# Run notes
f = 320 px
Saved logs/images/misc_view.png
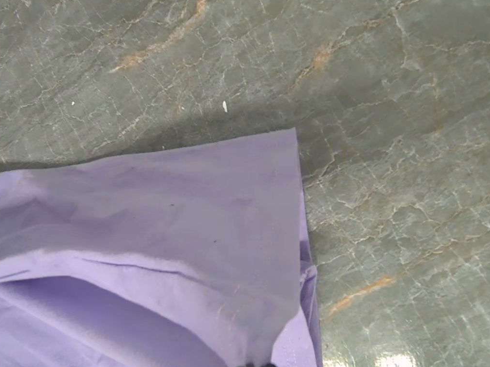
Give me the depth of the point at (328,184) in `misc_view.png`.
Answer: 25.1 cm
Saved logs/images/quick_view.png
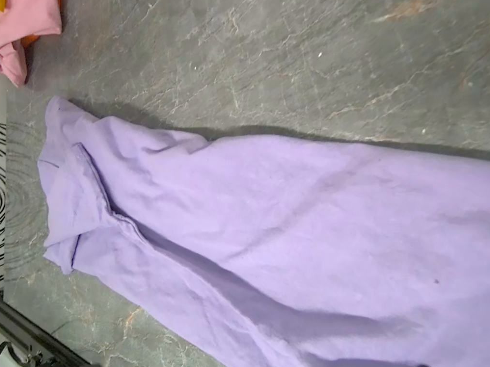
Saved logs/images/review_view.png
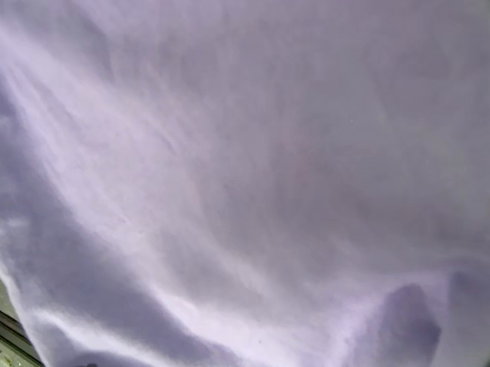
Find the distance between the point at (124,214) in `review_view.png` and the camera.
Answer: 10.5 cm
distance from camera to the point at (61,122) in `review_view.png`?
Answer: 9.5 cm
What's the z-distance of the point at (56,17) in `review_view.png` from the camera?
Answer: 8.1 cm
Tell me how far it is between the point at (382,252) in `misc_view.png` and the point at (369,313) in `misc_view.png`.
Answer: 4.4 cm
